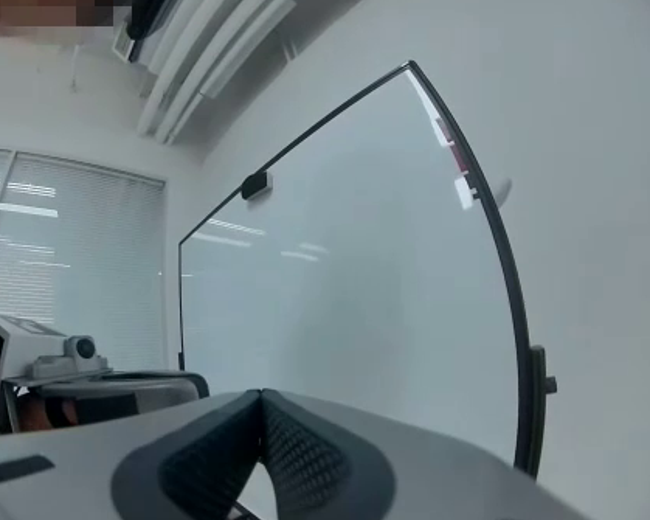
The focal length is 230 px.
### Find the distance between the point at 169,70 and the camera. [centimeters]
102.3

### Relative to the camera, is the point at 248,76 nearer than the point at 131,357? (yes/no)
No

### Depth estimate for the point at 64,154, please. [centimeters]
83.5

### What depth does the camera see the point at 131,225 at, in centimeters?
119.3

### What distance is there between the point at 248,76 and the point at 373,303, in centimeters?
190.5

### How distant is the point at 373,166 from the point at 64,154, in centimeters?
179.5

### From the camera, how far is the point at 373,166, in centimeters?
49.1

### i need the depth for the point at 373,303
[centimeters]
45.7

